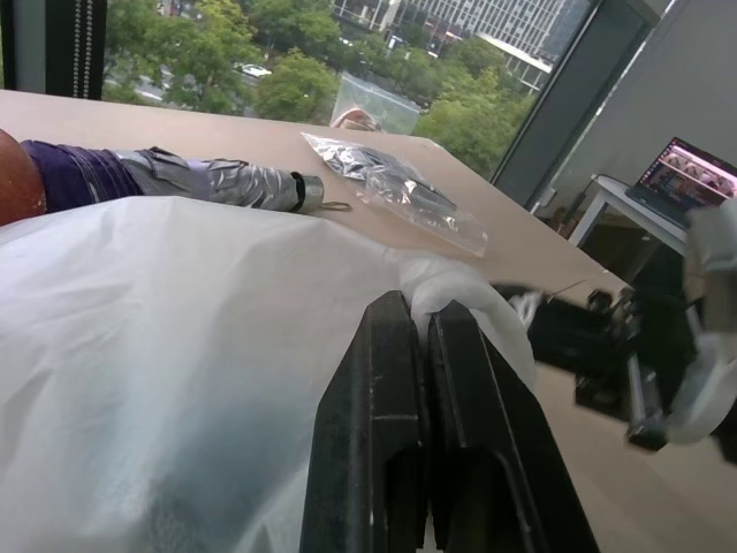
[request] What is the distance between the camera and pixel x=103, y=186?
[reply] 11.2 inches
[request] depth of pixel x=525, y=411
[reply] 2.5 inches
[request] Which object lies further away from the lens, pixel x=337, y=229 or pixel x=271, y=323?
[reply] pixel x=337, y=229
